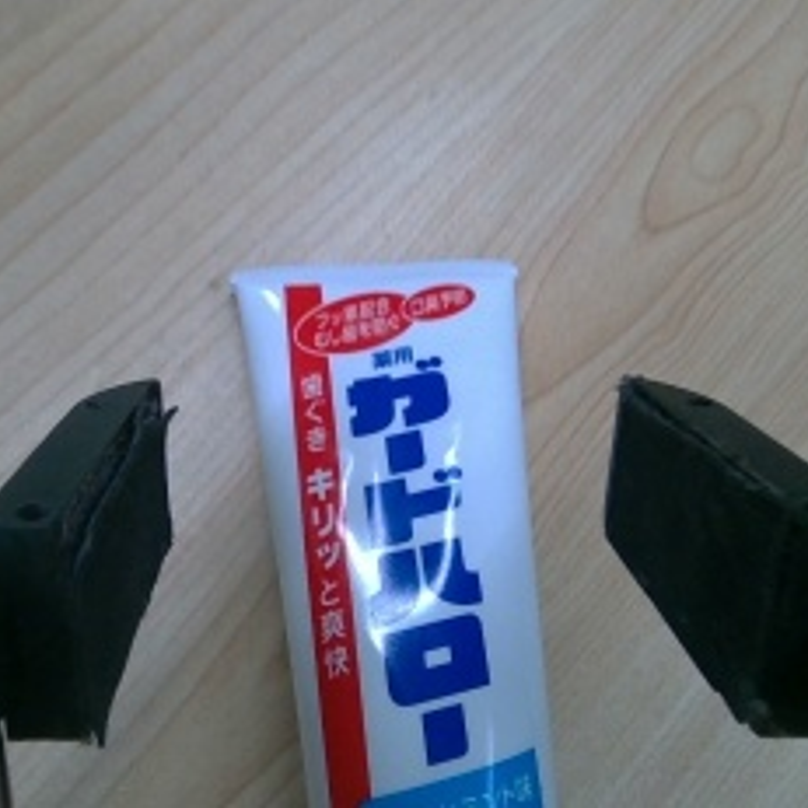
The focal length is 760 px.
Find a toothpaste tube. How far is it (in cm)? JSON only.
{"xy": [379, 341], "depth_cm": 15.0}
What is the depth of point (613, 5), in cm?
18.7
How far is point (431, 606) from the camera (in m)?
0.128
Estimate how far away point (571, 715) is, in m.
0.152
